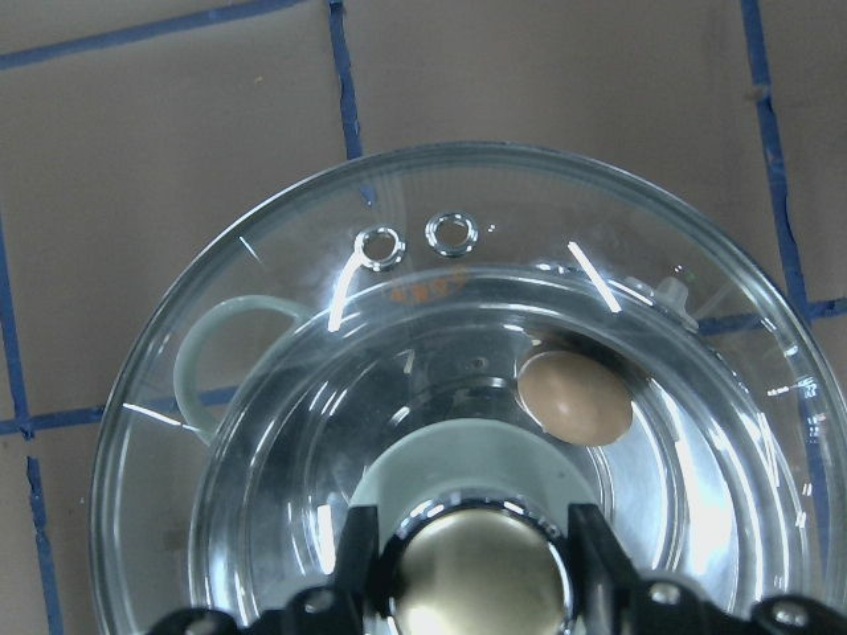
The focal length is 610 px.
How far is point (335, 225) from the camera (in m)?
0.218
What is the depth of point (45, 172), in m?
0.392
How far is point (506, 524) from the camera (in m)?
0.134
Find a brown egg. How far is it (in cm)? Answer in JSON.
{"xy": [580, 402], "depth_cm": 24.7}
